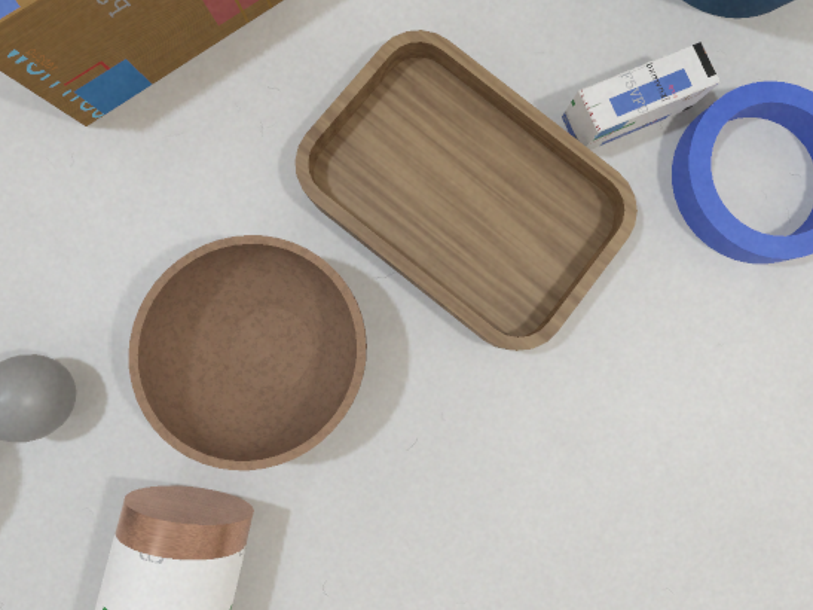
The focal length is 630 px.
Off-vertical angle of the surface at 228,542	32 degrees
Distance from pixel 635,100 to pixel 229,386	26.1cm
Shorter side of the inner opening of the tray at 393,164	10.1cm
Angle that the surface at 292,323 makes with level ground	2 degrees
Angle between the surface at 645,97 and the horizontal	0 degrees
